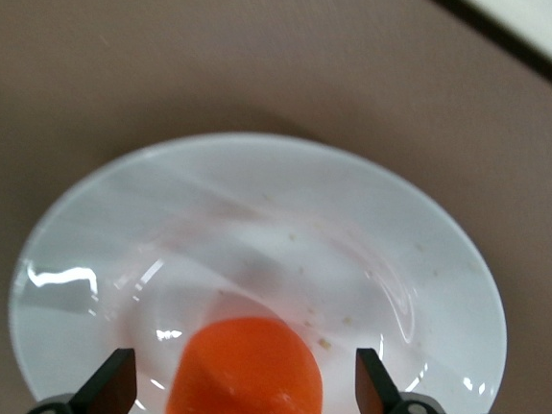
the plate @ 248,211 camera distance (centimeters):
16.6
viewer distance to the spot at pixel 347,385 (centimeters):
20.5
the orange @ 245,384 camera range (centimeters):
15.7
